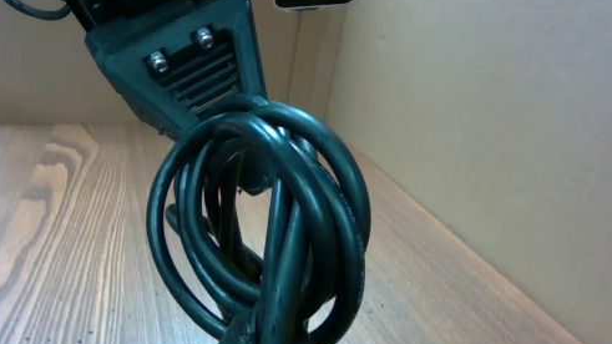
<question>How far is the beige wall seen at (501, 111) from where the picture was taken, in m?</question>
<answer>0.587 metres</answer>
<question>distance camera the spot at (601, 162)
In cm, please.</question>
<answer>47.3 centimetres</answer>
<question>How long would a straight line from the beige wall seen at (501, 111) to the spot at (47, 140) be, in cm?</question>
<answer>80.4 centimetres</answer>
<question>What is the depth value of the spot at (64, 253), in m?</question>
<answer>0.480 metres</answer>
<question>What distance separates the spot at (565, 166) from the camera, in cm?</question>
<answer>50.8 centimetres</answer>
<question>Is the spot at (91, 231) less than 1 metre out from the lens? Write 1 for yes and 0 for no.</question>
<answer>1</answer>
